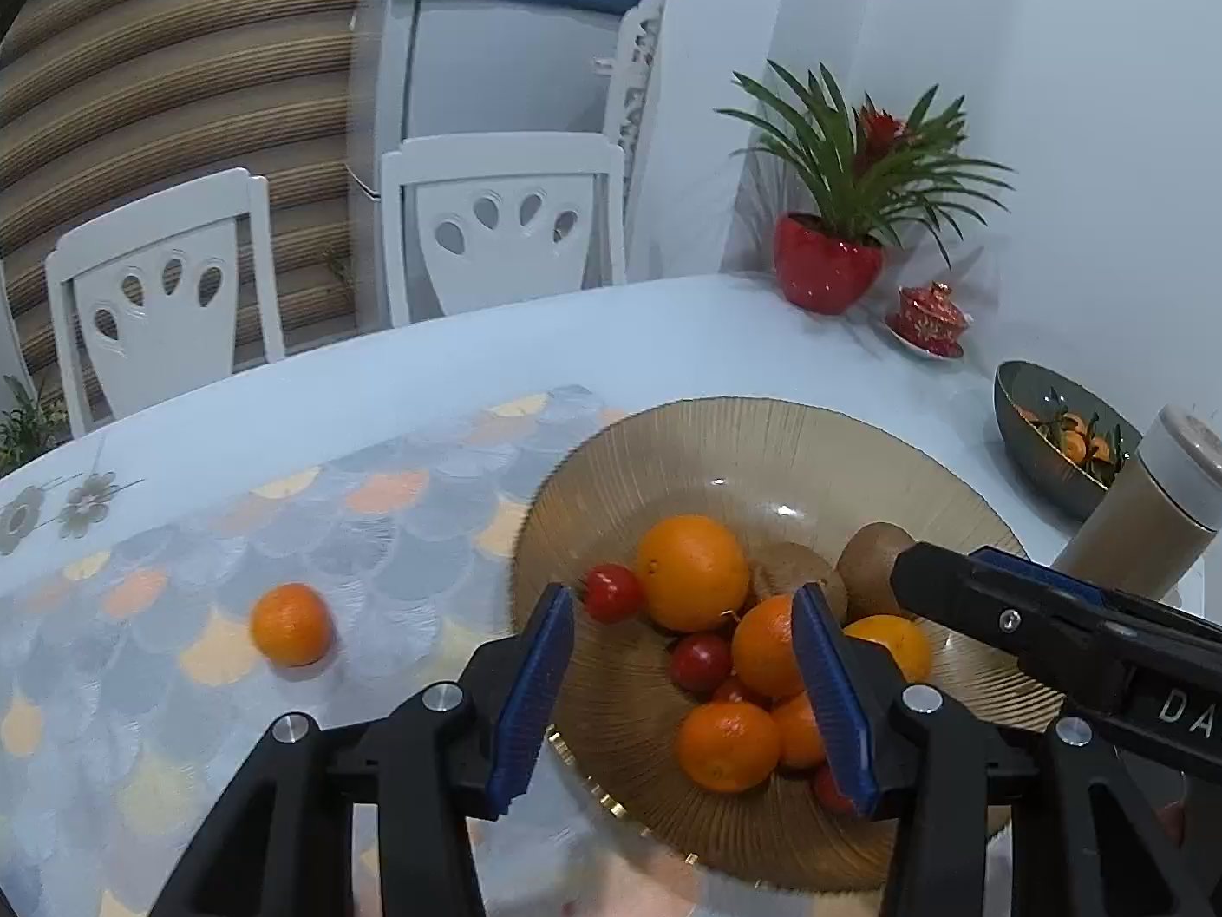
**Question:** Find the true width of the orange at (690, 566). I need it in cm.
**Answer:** roughly 5.0 cm

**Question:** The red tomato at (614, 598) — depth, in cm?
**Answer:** roughly 24.1 cm

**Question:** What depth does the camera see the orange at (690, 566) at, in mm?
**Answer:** roughly 242 mm

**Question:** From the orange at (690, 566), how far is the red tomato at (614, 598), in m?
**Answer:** roughly 0.038 m

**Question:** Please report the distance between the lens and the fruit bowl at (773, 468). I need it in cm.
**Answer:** roughly 32.6 cm

